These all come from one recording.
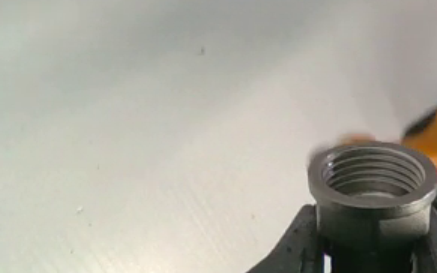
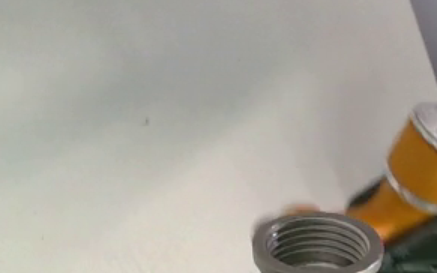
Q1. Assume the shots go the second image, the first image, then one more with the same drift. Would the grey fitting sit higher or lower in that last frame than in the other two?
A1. Higher.

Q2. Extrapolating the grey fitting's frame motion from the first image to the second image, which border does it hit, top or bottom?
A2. Bottom.

